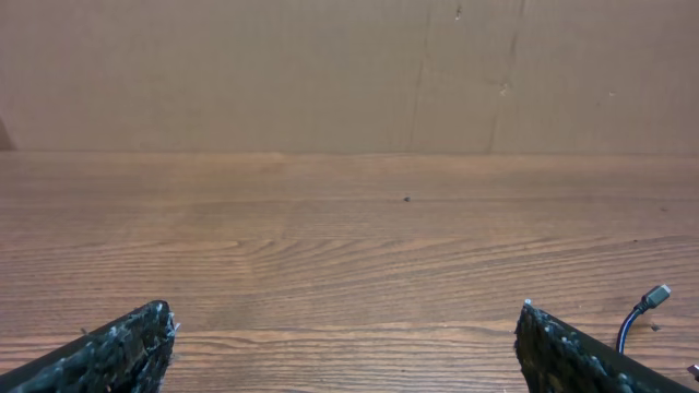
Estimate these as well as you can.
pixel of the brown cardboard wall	[350, 76]
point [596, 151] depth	657 millimetres
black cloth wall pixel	Not in frame
